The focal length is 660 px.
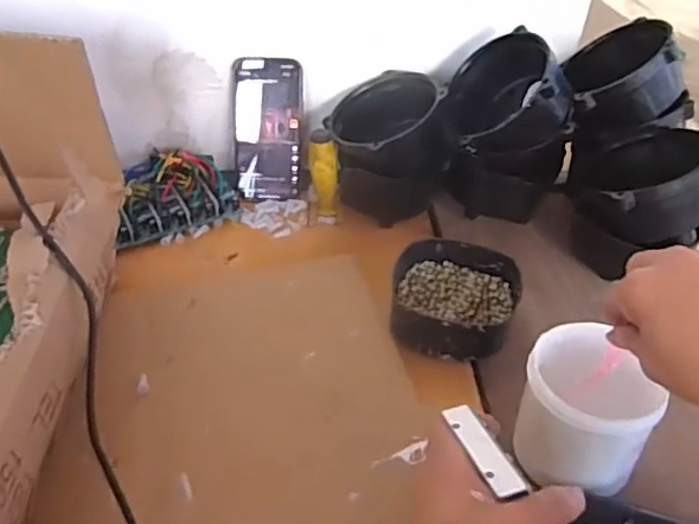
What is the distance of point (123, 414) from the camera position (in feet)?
1.779

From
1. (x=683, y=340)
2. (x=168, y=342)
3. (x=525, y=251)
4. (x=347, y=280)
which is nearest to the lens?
(x=683, y=340)

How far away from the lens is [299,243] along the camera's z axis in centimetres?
74.9

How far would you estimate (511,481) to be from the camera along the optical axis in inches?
15.33

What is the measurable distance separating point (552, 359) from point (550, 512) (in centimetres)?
13.8

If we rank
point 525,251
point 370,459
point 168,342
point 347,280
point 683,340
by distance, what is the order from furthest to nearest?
1. point 525,251
2. point 347,280
3. point 168,342
4. point 370,459
5. point 683,340

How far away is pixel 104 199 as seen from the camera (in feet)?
1.905

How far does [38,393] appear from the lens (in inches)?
17.31

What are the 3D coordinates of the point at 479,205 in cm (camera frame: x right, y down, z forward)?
(14.5, -6.3, 74.1)

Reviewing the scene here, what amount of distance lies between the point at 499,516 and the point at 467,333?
222 mm

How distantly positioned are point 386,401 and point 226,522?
16.4cm

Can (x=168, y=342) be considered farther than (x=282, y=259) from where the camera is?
No

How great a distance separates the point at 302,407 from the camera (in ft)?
1.848

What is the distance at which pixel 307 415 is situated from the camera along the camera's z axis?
55.5 cm

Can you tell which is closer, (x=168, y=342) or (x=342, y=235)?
(x=168, y=342)

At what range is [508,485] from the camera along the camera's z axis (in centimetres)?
38.8

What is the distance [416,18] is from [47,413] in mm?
576

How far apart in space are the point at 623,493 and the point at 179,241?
507 millimetres

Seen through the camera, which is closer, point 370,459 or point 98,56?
point 370,459

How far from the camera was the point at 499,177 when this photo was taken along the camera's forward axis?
71.0cm

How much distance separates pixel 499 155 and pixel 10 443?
1.685ft

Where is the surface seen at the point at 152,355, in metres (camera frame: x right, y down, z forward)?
(-0.177, 0.084, 0.596)

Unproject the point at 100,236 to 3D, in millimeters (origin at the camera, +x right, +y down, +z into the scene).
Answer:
(-211, -22, 560)
